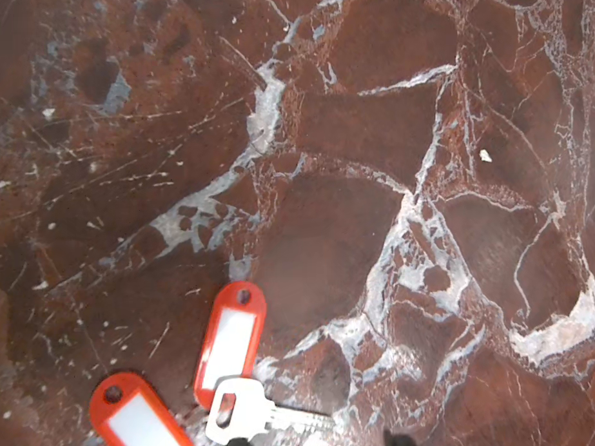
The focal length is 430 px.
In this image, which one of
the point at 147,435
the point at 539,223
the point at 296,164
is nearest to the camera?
the point at 147,435

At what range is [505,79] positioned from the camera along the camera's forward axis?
0.228 m

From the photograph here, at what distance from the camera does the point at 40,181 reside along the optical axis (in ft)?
0.559

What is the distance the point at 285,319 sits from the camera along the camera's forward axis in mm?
188

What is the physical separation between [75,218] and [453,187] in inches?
6.69

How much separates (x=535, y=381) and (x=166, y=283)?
0.184 meters

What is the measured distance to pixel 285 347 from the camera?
187 mm

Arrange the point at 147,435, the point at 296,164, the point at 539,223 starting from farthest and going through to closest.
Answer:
1. the point at 539,223
2. the point at 296,164
3. the point at 147,435

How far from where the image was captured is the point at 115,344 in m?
0.172

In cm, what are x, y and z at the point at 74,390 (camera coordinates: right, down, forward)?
(-8.2, 5.8, 16.7)

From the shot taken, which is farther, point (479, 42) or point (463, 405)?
point (479, 42)

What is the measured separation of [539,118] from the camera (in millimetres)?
231

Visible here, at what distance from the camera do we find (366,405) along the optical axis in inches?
7.59

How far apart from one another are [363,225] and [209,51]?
3.93 inches

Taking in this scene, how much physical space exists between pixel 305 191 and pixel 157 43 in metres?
0.086

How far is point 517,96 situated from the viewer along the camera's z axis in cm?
22.8

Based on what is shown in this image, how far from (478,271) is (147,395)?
6.24 inches

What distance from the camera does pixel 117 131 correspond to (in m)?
0.179

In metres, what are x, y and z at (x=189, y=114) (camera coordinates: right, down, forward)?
(-0.045, -0.043, 0.186)

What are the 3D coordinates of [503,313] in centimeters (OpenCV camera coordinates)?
(10.4, 4.3, 21.4)

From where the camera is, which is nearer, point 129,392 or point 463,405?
point 129,392

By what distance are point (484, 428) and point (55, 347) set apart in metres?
0.190
